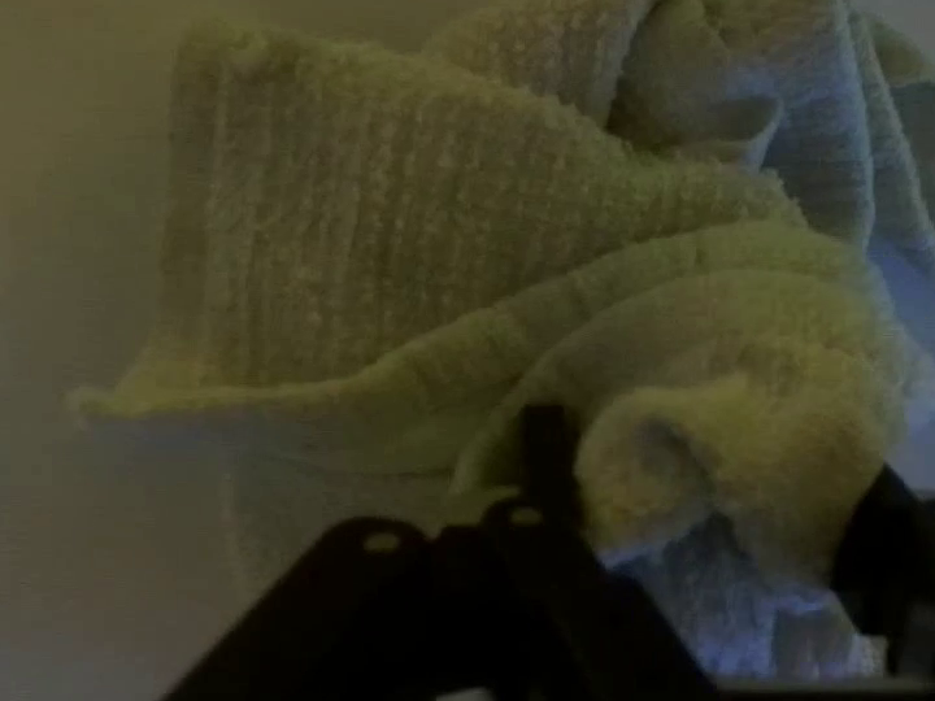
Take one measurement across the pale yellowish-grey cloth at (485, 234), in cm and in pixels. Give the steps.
Actual size: about 12.9 cm
Endpoints: (173, 154), (915, 345)
Size in pixels = sqrt((915 - 173)^2 + (345 - 154)^2) = 766 px
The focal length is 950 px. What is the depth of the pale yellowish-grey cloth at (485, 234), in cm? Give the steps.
Distance = focal length * actual size / size in pixels = 950 * 12.9 / 766 = 16.0 cm
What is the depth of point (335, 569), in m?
0.112
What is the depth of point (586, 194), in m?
0.158
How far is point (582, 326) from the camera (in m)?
0.159
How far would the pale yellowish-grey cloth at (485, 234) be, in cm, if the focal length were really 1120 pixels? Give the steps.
Distance = focal length * actual size / size in pixels = 1120 * 12.9 / 766 = 18.9 cm
